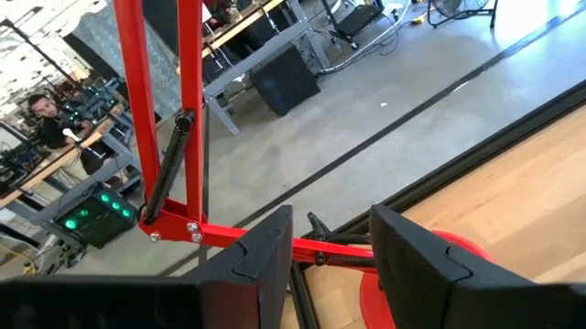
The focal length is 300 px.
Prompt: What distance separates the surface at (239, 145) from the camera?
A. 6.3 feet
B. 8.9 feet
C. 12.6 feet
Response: B

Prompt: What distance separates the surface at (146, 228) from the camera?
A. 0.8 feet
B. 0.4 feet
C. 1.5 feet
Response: A

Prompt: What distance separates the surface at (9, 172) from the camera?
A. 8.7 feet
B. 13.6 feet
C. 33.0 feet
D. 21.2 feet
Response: A

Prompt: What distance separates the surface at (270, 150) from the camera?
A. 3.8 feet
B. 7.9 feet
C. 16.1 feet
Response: B

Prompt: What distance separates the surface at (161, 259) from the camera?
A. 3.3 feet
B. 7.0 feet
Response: B

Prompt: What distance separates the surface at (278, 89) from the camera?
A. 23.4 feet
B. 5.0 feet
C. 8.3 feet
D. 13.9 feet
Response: C

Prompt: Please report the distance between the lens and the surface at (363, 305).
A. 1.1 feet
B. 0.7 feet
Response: A

